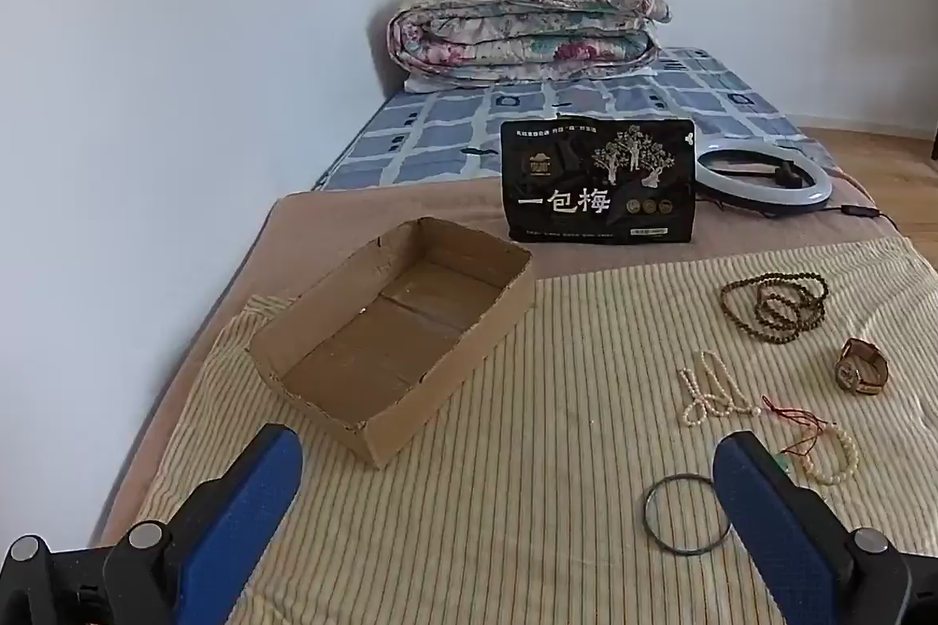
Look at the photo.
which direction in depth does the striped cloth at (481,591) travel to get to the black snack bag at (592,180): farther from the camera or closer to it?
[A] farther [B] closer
[A] farther
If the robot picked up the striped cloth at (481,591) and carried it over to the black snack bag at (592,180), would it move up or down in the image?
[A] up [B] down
[A] up
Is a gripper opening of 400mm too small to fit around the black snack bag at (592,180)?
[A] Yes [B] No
[B] No
